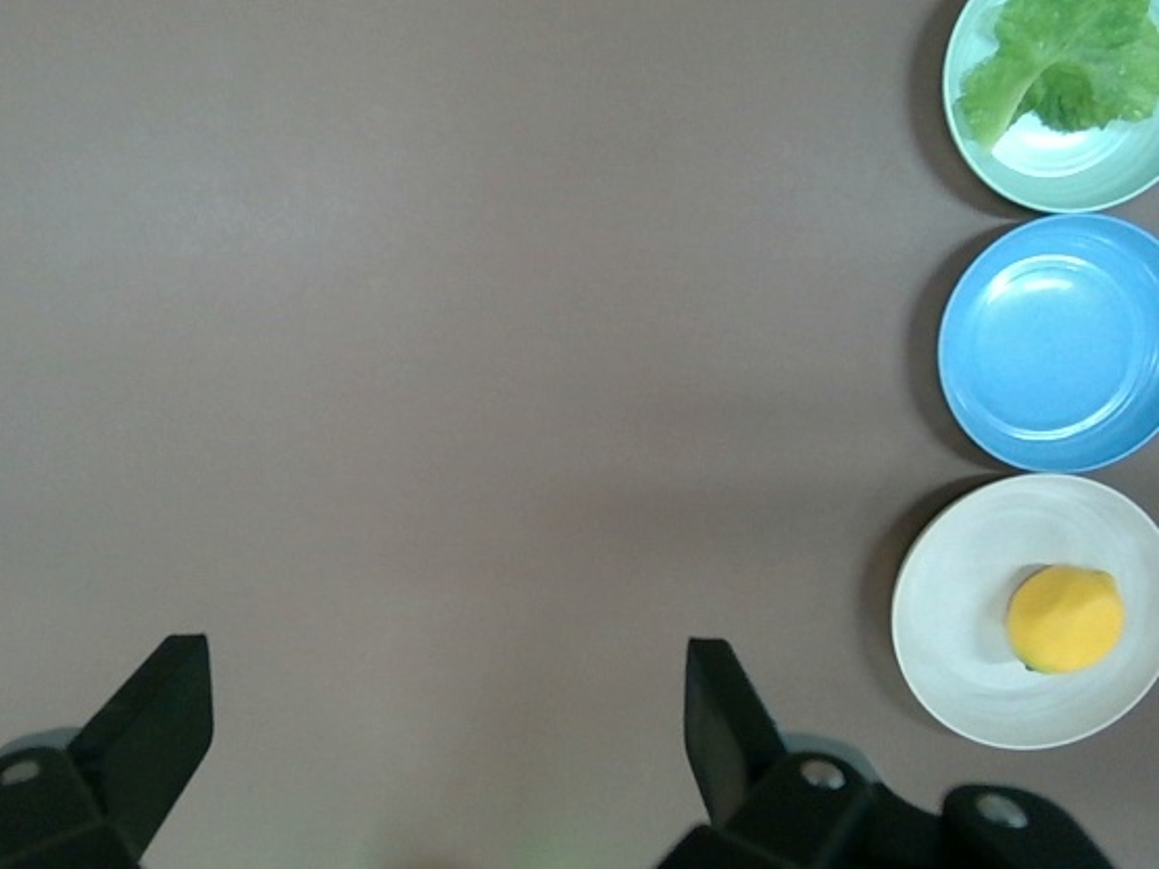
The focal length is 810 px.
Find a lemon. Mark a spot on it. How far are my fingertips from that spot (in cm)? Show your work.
Where the fingertips would meet: at (447, 683), depth ~ 16.4 cm
Lemon: at (1064, 617), depth ~ 60.9 cm
Forward = object depth - fingertip depth = 60.9 - 16.4 = 44.5 cm
Right of the fingertips ~ 44.1 cm
Down from the fingertips ~ 12.0 cm
Distance = sqrt(forward**2 + right**2 + down**2) = sqrt(44.5**2 + 44.1**2 + 12.0**2) = 63.8 cm
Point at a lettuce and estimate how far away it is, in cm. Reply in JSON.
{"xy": [1072, 46], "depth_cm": 58.5}
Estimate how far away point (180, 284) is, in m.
0.621
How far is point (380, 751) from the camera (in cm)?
66.7
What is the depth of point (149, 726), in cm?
12.5
